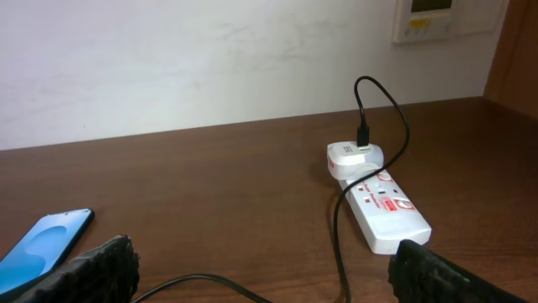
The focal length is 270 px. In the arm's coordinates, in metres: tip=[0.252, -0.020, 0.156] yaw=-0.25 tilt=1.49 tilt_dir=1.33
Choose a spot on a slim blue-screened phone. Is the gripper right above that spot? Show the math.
Slim blue-screened phone: pixel (39, 252)
Where the gripper would land: below the image
Offset right in the image ≈ -0.288 m
Offset up in the image ≈ 0.154 m
Image right, in the arm's axes = (cos(yaw), sin(yaw)) = (cos(-0.25), sin(-0.25)) = (0.969, -0.247)
Image up, in the arm's axes = (-sin(yaw), cos(yaw)) = (0.247, 0.969)
Move = offset right × image right + offset up × image up = -0.288 × (0.969, -0.247) + 0.154 × (0.247, 0.969) = (-0.241, 0.220) m
Goal = tip + move = (0.252, -0.020) + (-0.241, 0.220) = (0.011, 0.200) m
Distance to move = √((-0.241)² + 0.220²) = 0.326 m
Lined up (within 0.02 m)? 0.326 ≥ 0.02, so no
